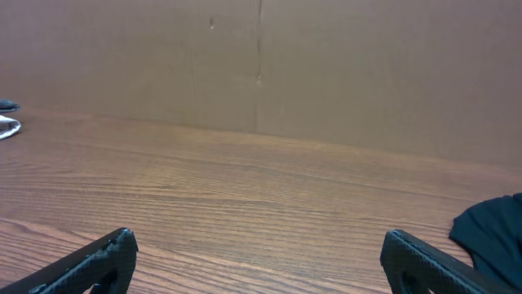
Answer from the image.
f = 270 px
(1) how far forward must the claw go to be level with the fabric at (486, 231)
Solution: 8.4 inches
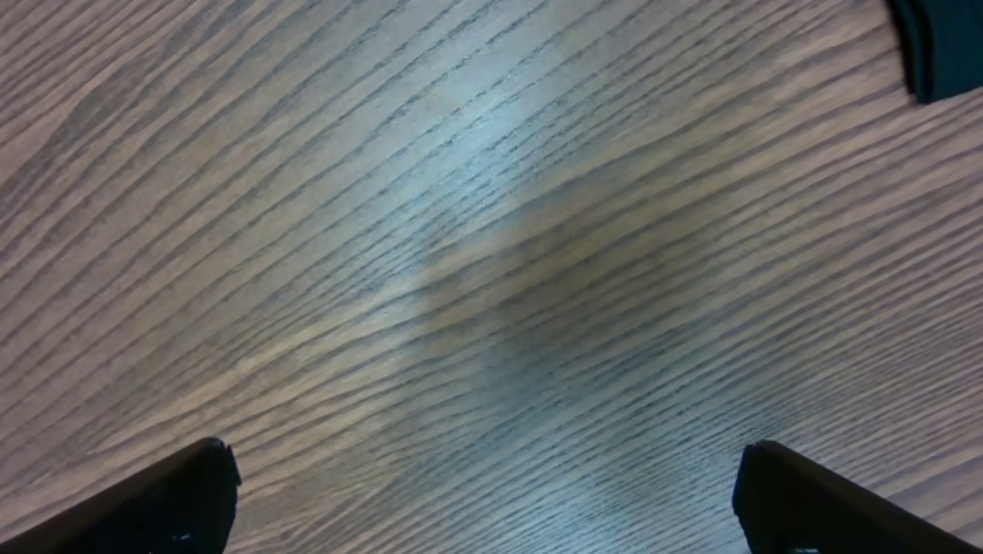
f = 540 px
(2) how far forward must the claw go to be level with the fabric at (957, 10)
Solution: 4.7 inches
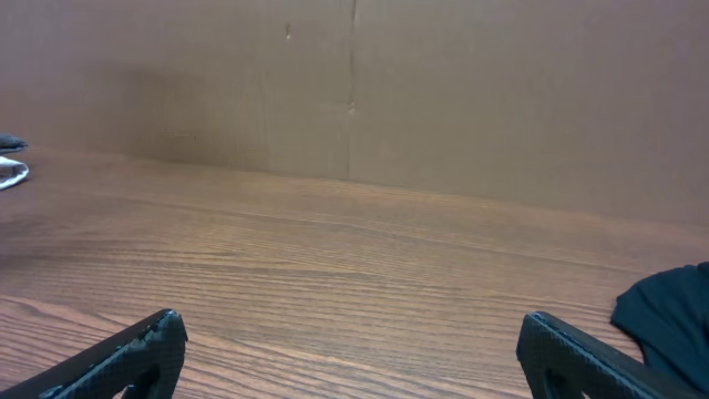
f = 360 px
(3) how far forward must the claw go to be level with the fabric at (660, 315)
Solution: 8.3 inches
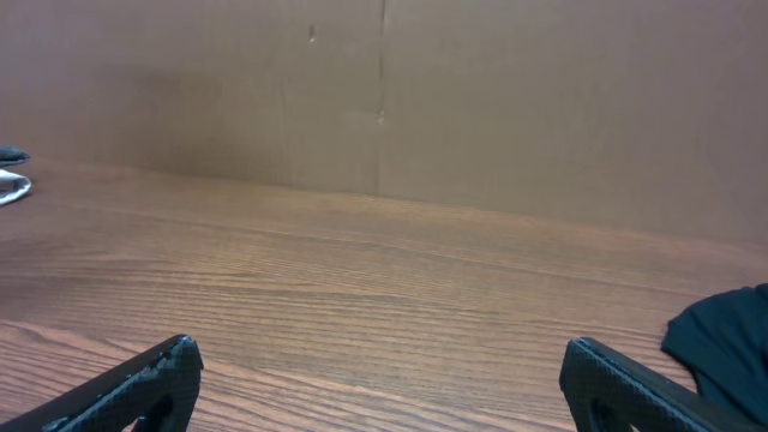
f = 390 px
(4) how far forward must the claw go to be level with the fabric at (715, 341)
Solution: 8.3 inches
